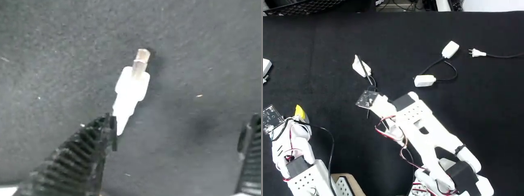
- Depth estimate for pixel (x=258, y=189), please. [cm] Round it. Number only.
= 8
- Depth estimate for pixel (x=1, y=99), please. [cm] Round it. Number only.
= 17
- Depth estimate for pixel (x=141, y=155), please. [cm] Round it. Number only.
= 18
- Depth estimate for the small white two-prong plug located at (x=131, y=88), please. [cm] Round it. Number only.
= 15
